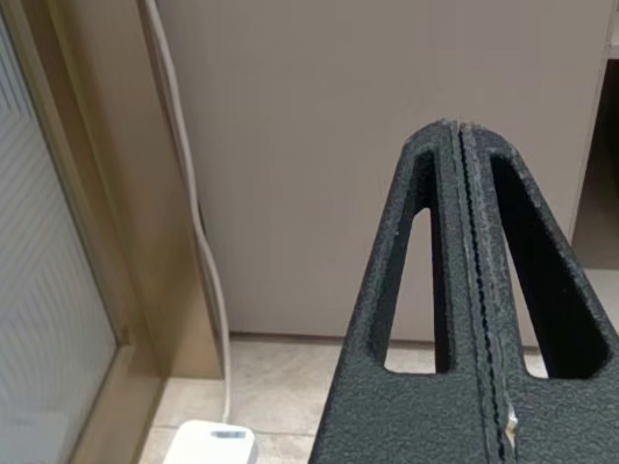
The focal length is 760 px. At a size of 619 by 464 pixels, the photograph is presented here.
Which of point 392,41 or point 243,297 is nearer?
point 392,41

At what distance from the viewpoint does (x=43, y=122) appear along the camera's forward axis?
0.622 metres

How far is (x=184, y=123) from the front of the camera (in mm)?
741

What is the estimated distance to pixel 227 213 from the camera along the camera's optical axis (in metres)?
0.821

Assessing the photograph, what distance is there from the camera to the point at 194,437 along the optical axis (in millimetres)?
887

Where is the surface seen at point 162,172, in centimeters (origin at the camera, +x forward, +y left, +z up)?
(73.2, 13.6, 5.8)

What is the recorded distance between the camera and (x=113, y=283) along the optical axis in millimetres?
772

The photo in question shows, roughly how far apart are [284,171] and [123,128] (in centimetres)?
16.6

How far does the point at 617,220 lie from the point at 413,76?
0.514 meters

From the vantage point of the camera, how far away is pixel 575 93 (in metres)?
0.668

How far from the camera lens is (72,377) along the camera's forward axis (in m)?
0.739

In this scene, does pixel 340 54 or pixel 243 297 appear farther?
pixel 243 297

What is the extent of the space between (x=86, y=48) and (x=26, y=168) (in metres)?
0.108

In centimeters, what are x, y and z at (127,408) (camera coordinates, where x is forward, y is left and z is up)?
(85.9, 19.3, -19.0)

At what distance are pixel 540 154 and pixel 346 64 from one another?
212 mm

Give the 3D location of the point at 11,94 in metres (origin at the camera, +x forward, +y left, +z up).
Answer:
(0.578, 0.219, 0.103)

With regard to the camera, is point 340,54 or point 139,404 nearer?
point 340,54

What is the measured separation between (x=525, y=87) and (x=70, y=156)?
0.404m

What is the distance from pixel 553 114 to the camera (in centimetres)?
68.7

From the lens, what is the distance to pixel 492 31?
63.6 centimetres

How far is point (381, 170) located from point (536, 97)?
6.74 inches
